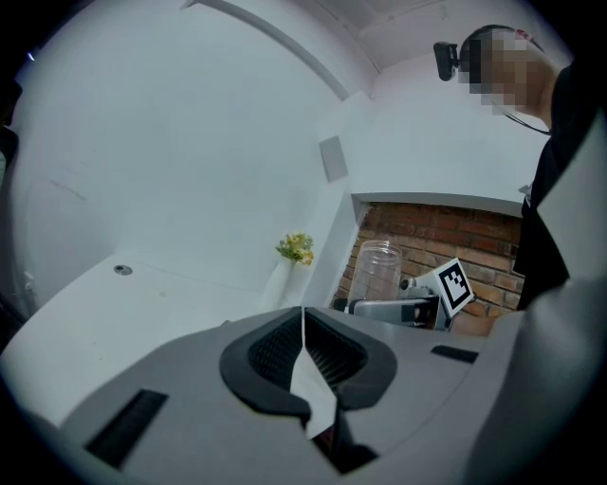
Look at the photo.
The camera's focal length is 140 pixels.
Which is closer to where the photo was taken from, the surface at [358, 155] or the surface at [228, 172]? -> the surface at [228, 172]
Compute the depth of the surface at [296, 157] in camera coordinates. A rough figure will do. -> 64 cm
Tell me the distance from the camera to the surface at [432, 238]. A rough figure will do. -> 49 cm
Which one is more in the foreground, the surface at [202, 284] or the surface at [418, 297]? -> the surface at [418, 297]
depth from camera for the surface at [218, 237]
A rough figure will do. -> 51 cm
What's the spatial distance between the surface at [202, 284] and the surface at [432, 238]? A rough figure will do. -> 96 cm
